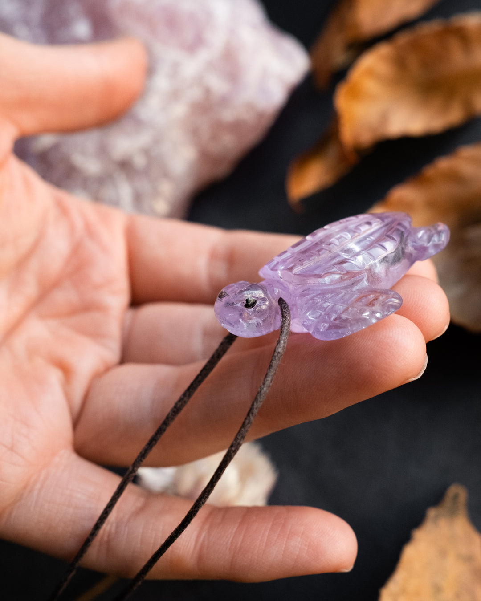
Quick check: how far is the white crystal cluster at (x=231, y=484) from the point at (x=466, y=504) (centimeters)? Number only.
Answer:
5.6
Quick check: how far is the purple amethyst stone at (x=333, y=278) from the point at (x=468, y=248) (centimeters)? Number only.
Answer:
6.1
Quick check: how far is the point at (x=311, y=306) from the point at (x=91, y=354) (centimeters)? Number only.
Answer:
6.2
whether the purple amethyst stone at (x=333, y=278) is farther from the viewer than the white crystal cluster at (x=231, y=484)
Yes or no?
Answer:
No.
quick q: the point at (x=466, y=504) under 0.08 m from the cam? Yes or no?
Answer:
No.
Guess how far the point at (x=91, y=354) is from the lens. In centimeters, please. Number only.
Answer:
19.0
